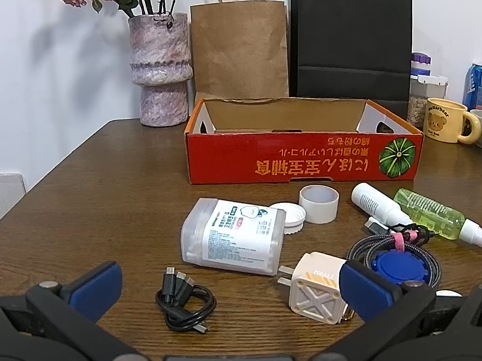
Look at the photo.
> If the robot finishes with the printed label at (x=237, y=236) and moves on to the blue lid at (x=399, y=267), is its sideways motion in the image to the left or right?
Right.
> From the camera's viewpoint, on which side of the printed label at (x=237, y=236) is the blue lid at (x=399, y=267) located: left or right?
Right.
